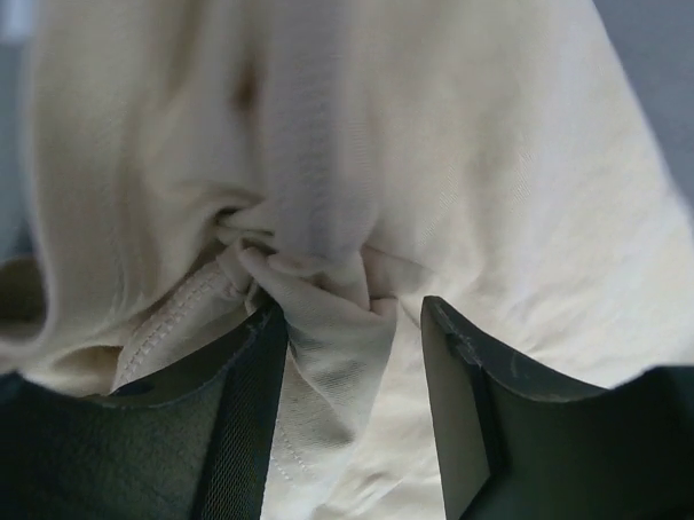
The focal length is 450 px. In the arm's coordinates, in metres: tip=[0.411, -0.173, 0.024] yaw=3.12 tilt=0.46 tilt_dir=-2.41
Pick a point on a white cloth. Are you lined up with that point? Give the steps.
White cloth: at (533, 210)
Where the gripper would land: (357, 302)
Error right in the picture: about 0.070 m
Error up in the picture: about 0.020 m
Picture right, in the arm's axes = (cos(yaw), sin(yaw)) = (cos(3.12), sin(3.12)) = (-1.000, 0.022)
Picture up, in the arm's axes = (-sin(yaw), cos(yaw)) = (-0.022, -1.000)
Move = error right * picture right + error up * picture up = 0.070 * (-1.000, 0.022) + 0.020 * (-0.022, -1.000) = (-0.070, -0.018) m
Target = tip + move = (0.411, -0.173) + (-0.070, -0.018) = (0.341, -0.191) m
Length of the move = sqrt((-0.070)^2 + (-0.018)^2) = 0.072 m
Lined up (within 0.02 m)? 0.072 >= 0.02, so no
